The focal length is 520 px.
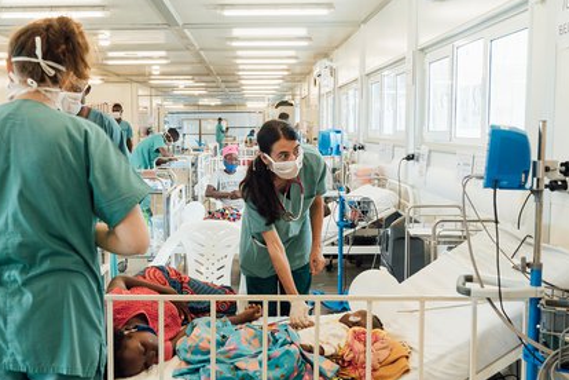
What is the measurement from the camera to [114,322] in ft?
6.94

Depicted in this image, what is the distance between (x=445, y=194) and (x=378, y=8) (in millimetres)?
2730

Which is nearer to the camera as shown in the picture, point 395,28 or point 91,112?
point 91,112

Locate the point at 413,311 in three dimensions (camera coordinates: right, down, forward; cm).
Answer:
(61, 58, 256)

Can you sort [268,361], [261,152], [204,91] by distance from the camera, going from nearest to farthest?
[268,361]
[261,152]
[204,91]

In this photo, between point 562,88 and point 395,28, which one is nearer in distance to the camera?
point 562,88

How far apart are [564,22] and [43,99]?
220 cm

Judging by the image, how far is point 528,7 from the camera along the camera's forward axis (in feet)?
9.13

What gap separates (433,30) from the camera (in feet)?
13.6

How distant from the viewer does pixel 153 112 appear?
16.9m

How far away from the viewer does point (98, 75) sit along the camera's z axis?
11.4 metres

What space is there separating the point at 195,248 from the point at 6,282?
2.54 meters

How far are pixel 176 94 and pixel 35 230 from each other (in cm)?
1852

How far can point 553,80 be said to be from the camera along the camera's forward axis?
2.47 meters

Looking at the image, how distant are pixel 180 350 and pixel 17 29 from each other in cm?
135

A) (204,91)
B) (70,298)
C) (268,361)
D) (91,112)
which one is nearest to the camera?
(70,298)

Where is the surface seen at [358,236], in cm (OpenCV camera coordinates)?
(71, 45, 516)

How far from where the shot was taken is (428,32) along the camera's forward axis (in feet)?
14.1

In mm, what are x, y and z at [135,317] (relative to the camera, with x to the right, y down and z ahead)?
(-634, 538, 2184)

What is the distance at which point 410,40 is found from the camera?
15.4 feet

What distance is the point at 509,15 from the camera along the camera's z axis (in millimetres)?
3112

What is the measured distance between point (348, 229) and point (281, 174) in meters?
2.36
